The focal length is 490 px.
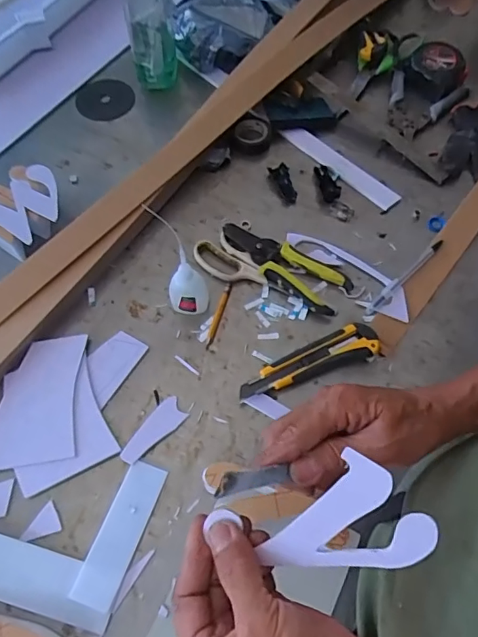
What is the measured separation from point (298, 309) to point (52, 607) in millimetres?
391

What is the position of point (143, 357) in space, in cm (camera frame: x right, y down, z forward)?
(-10.9, 4.5, 56.4)

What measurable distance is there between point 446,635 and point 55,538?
358 millimetres

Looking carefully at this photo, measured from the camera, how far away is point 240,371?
0.553 metres

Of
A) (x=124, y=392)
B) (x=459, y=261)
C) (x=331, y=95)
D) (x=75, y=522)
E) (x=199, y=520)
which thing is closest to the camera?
(x=199, y=520)

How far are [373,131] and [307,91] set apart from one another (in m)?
0.116

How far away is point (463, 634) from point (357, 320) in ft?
1.214

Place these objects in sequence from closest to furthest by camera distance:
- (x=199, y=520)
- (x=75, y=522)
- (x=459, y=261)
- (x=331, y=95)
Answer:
(x=199, y=520) → (x=75, y=522) → (x=459, y=261) → (x=331, y=95)

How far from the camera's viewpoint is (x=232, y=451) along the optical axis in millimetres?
512

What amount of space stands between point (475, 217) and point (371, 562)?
0.529 metres

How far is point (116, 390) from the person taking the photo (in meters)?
0.544

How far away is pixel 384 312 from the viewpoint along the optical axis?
1.920 ft

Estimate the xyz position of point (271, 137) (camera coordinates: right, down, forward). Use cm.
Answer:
(4.7, -26.3, 71.2)

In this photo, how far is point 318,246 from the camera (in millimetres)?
631

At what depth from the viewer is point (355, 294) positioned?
601 mm

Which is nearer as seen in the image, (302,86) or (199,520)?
(199,520)

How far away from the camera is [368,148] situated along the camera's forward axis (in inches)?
28.26

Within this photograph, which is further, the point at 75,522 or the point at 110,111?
the point at 110,111

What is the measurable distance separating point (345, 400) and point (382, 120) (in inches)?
21.61

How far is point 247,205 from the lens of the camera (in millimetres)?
664

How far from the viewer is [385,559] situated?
10.86 inches

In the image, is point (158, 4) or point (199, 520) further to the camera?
point (158, 4)

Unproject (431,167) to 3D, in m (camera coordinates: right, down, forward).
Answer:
(0.272, -0.213, 0.694)
